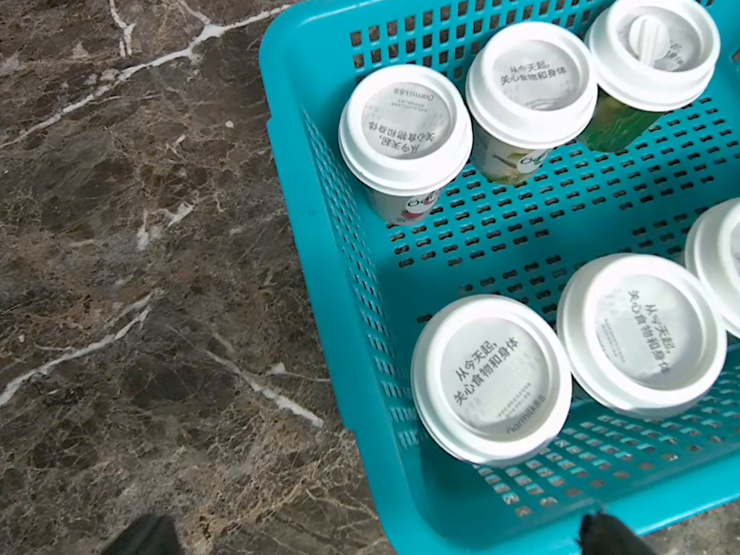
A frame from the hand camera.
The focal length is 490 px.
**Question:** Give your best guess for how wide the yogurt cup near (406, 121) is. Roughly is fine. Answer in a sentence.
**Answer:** From the image, the width of the yogurt cup near (406, 121) is estimated at 3 inches.

